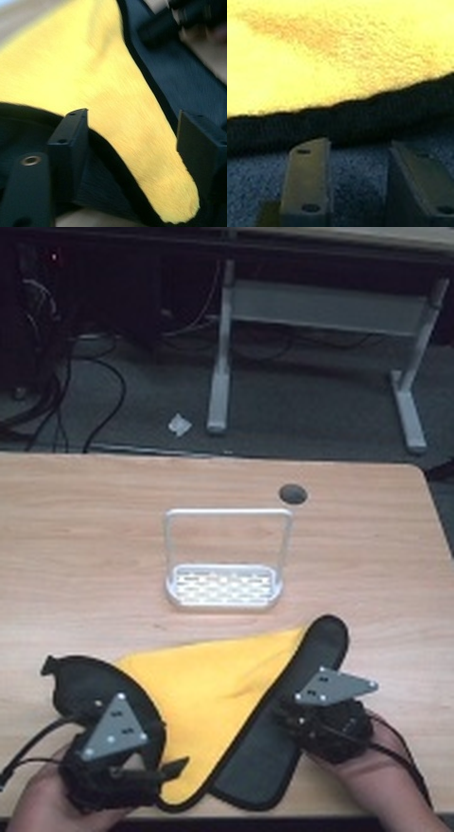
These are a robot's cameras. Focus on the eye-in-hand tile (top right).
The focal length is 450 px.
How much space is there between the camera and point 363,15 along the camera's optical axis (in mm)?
147

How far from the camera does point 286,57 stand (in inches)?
5.38

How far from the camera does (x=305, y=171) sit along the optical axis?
0.285 ft

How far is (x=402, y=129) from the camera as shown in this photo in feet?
0.391

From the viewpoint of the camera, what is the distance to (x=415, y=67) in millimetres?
125

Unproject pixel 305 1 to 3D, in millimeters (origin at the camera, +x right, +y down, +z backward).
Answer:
(-12, -36, -152)

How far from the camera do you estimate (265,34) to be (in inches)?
5.80

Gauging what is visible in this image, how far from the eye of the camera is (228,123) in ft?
0.382

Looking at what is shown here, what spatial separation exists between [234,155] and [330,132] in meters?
0.025

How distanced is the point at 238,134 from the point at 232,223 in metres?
0.026

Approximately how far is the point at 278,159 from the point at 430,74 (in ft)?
0.152

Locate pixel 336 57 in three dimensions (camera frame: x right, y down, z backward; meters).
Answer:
(-0.001, -0.016, -0.133)

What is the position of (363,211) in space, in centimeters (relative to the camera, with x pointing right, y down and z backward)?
(0.5, 2.2, -10.0)

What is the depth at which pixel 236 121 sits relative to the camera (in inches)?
4.60

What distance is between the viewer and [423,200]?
0.250 feet
